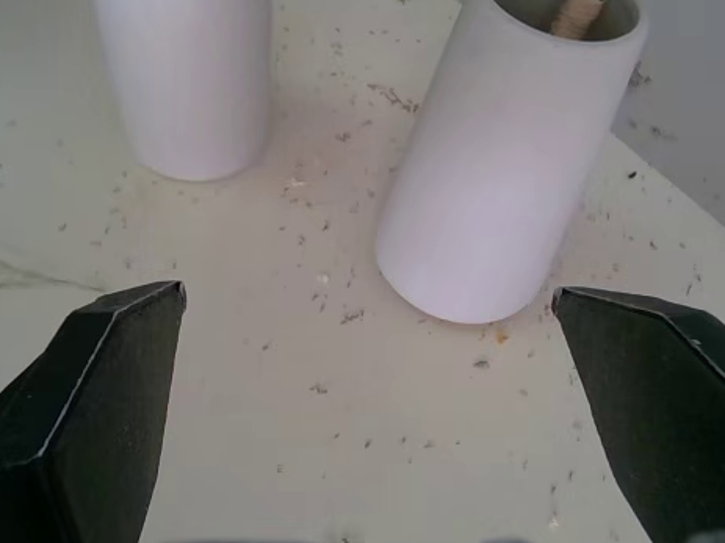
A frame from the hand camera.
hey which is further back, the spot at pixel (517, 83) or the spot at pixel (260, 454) The spot at pixel (260, 454).
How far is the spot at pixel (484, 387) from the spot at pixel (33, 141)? 25.8 centimetres.
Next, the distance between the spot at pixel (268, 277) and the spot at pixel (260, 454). 8.2 centimetres.
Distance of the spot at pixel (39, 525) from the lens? 5.9 centimetres.
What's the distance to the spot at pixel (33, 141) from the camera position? 31.1 centimetres.
